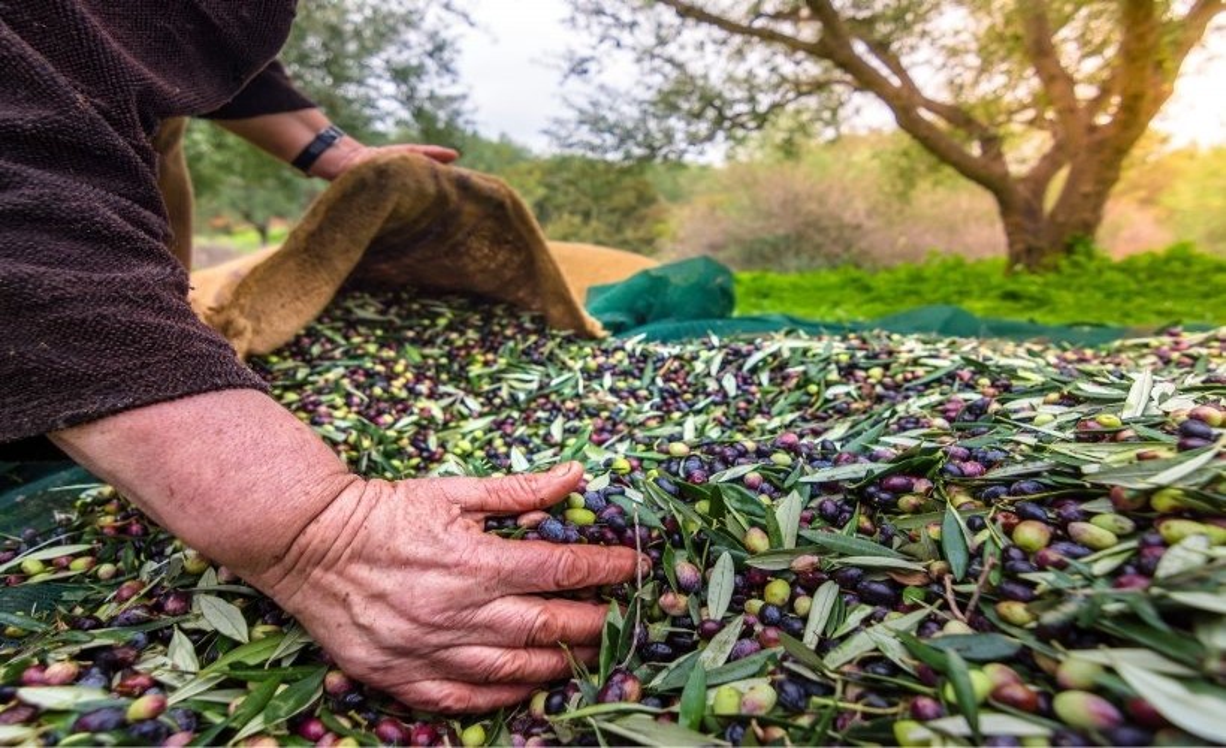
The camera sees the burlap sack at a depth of 1155 millimetres.
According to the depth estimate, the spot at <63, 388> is 462 millimetres from the camera.
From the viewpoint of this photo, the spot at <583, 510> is 558 millimetres away.
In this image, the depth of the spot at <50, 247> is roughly 468 millimetres.
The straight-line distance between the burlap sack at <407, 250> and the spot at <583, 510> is 719 millimetres.
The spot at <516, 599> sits 497 millimetres from the camera.
